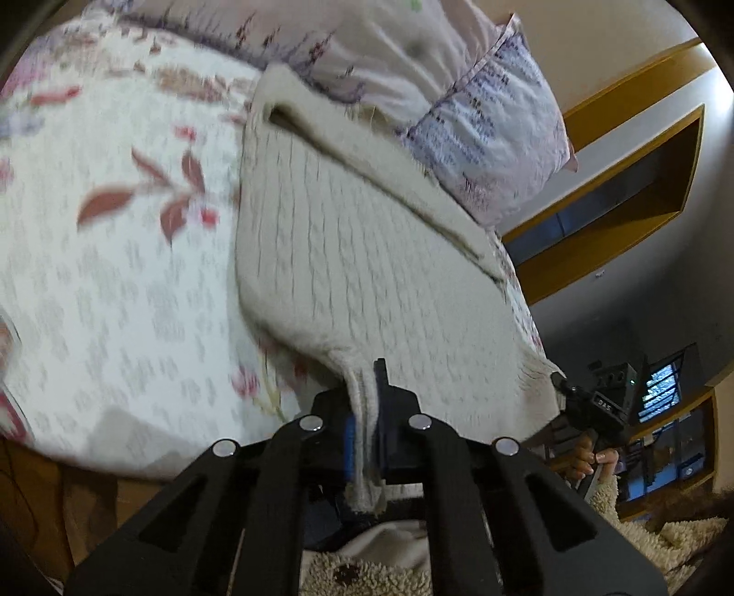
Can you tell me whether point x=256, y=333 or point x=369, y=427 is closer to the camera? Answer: point x=369, y=427
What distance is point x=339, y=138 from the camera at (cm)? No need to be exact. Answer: 26 cm
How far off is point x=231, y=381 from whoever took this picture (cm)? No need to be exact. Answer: 10 cm
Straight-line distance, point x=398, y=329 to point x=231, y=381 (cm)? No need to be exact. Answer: 12 cm
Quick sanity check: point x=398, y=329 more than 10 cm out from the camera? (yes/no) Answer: yes
